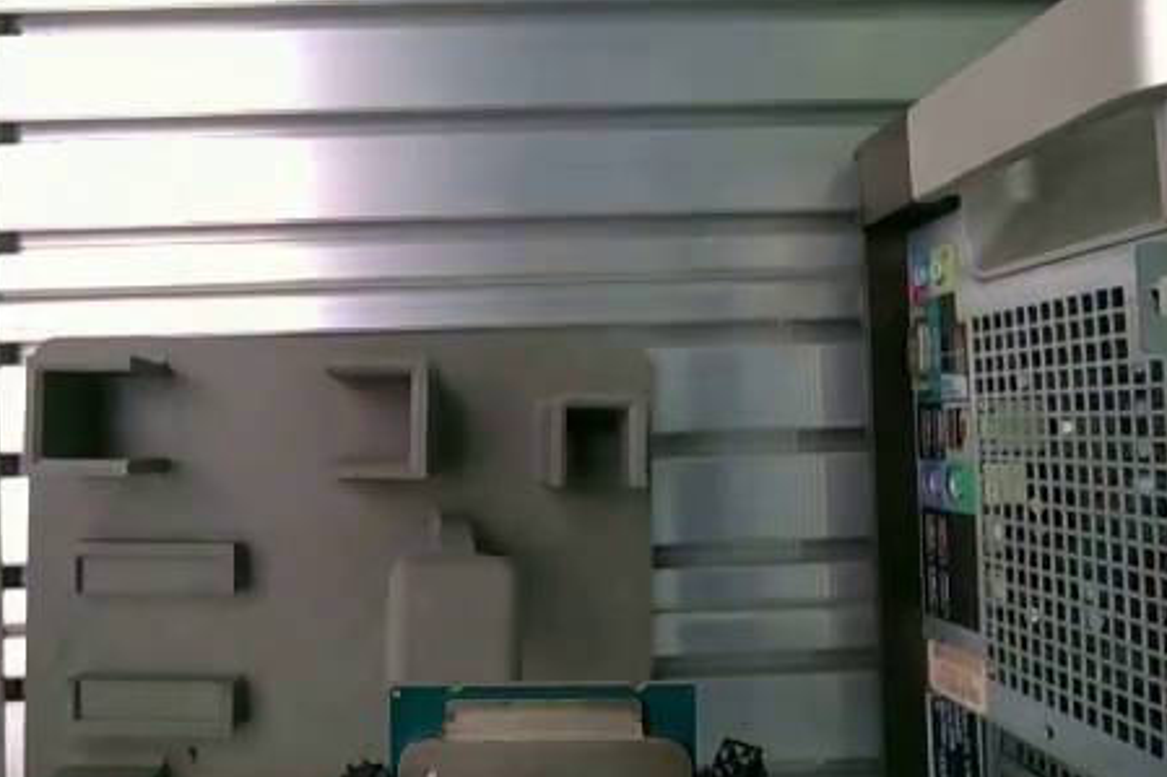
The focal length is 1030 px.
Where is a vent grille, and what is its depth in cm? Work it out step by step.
Pixel: (1069, 409)
Opposite edges: (1064, 296), (1085, 722)
Apparent size = √((1085 − 1064)² + (722 − 296)²) = 427 px
Physical size ≈ 11.0 cm
Depth = focal length × physical size / apparent size = 1030 × 11.0 / 427 = 26.5 cm
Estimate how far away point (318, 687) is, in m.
0.360
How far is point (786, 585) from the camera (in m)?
0.371
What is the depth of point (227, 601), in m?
0.360
